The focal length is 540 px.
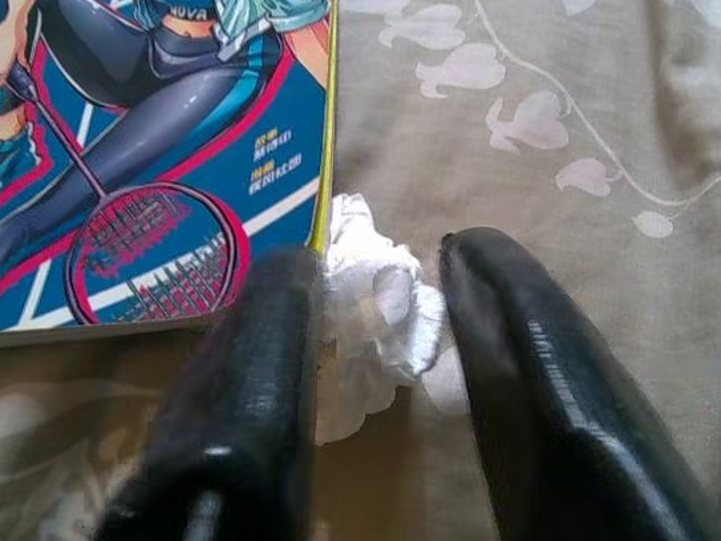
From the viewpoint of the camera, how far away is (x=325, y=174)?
13.4cm

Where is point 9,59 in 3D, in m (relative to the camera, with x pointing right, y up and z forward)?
(-0.115, 0.069, 0.174)

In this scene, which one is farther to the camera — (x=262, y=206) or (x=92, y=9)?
(x=92, y=9)

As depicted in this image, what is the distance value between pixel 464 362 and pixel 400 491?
46 mm

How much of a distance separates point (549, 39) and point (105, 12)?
14.7cm

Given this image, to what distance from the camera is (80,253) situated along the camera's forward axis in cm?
14.1

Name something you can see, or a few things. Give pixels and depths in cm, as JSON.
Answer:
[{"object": "small crumpled white tissue wad", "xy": [379, 311], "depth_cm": 11.2}]

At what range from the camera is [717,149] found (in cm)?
14.5

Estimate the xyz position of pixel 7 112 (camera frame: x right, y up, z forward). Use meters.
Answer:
(-0.110, 0.049, 0.165)

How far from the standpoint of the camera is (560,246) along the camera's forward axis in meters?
0.140

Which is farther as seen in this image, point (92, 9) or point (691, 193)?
point (92, 9)

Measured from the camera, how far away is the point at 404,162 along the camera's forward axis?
0.154 meters

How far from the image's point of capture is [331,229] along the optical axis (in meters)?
0.132

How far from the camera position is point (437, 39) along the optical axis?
0.170 m

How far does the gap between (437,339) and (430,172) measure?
0.188 feet

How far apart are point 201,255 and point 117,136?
2.04 inches

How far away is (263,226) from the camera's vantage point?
0.131 meters

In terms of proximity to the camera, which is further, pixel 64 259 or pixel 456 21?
pixel 456 21
